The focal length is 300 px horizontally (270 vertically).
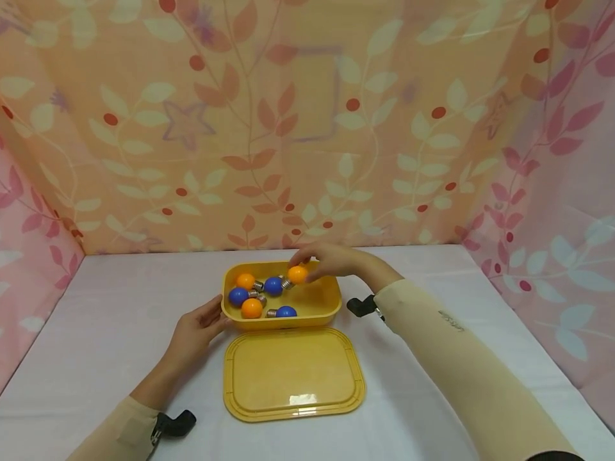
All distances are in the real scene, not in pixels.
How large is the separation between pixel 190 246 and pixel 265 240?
20.1 cm

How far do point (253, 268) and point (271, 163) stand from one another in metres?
0.272

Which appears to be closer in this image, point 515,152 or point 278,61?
point 278,61

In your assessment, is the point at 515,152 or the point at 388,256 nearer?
the point at 515,152

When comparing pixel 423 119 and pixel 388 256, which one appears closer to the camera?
pixel 423 119

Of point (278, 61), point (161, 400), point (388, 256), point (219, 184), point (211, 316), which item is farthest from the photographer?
point (388, 256)

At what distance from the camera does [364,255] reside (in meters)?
0.529

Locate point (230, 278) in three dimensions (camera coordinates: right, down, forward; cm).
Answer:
(-17.6, 12.1, 66.8)

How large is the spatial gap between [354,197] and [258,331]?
0.396m

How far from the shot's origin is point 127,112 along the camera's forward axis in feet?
1.639

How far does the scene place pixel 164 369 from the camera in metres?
0.450

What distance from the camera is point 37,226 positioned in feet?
1.829

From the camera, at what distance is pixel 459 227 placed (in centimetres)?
86.8

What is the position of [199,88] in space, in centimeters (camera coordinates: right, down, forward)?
(-18.6, -27.1, 49.6)

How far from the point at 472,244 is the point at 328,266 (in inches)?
18.95

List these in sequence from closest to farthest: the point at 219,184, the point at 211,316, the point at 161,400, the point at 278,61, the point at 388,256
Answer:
the point at 161,400, the point at 278,61, the point at 211,316, the point at 219,184, the point at 388,256

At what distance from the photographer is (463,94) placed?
0.579 m

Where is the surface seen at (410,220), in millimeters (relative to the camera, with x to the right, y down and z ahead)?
(257, -29, 796)

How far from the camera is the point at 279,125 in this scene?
22.45 inches

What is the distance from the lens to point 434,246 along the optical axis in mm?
856

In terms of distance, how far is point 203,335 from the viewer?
0.510 m

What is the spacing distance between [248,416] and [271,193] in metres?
0.474

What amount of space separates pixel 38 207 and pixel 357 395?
0.745 meters
